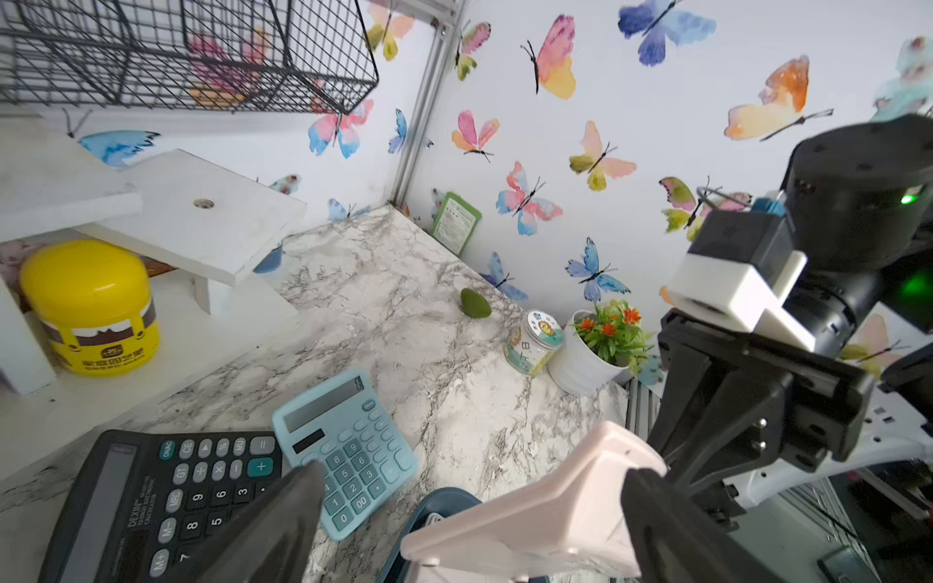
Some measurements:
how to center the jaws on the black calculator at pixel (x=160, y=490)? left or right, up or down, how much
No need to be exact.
left: 27 centimeters / down: 18 centimeters
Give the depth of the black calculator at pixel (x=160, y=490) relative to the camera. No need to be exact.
28 centimeters
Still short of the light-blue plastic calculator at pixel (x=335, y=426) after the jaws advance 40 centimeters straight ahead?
no
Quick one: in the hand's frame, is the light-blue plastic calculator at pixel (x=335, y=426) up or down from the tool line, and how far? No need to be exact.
down: 21 centimeters
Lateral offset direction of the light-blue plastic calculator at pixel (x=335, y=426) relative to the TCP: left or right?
left
